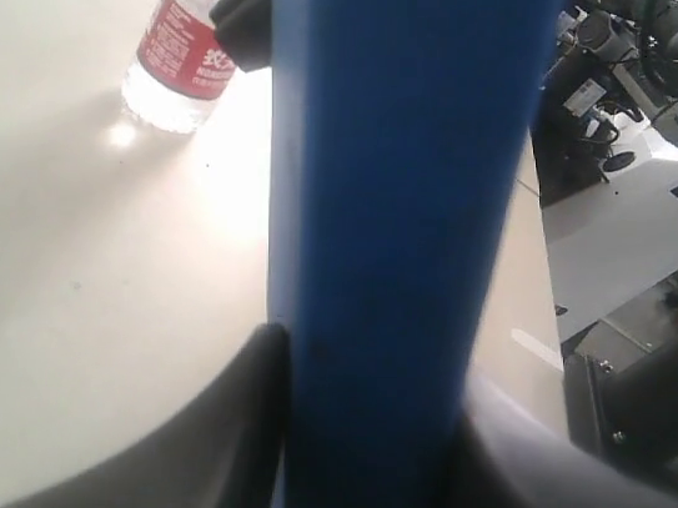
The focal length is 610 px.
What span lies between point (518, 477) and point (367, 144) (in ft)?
0.122

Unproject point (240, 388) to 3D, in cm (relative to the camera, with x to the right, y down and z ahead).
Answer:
(-1.4, 1.9, 9.0)

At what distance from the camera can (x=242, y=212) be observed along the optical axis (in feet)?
1.349

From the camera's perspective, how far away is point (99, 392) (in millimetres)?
282

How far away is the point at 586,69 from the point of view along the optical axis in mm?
838

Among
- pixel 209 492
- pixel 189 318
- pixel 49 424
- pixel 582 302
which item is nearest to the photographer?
pixel 209 492

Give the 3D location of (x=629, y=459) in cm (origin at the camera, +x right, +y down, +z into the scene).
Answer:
(19.0, 13.4, 40.6)

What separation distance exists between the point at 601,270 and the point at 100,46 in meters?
0.891

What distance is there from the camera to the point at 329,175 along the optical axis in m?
0.063

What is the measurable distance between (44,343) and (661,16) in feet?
2.541

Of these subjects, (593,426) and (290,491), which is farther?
(593,426)

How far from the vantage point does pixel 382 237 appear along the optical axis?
2.58 inches

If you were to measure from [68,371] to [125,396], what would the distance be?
0.027 meters

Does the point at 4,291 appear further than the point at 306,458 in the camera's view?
Yes

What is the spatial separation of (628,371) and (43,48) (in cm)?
46.2

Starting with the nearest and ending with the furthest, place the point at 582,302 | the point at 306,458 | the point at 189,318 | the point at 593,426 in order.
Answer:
the point at 306,458 → the point at 189,318 → the point at 593,426 → the point at 582,302

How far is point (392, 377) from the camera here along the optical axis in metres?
0.076

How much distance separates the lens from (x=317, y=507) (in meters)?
0.092

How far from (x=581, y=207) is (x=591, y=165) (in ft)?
0.262

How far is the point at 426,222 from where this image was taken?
64 millimetres

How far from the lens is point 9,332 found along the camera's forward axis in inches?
10.97

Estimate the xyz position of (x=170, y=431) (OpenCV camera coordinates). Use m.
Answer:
(-0.021, 0.022, 0.079)
